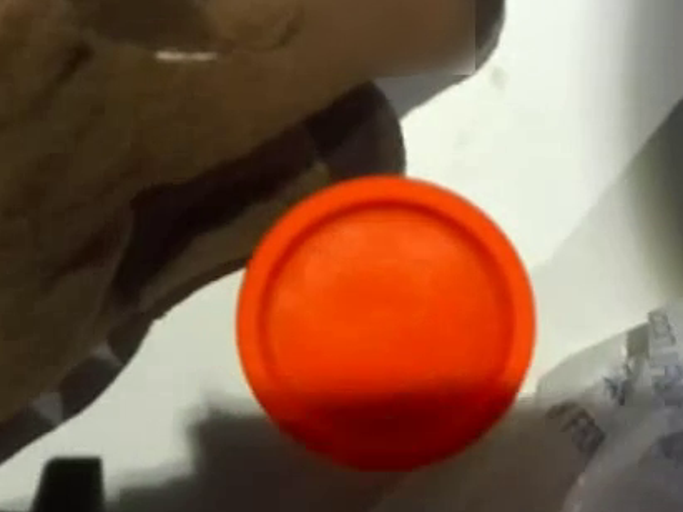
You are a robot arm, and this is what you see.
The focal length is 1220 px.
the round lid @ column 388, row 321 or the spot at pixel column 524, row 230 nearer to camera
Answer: the round lid @ column 388, row 321
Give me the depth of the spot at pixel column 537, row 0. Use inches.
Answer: 10.4 inches
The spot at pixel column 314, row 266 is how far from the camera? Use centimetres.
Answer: 21.1 centimetres
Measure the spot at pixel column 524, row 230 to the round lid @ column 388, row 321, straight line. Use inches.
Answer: 2.6 inches
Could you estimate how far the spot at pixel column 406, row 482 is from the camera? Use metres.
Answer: 0.268 metres
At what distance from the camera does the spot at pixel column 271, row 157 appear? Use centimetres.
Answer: 23.4 centimetres
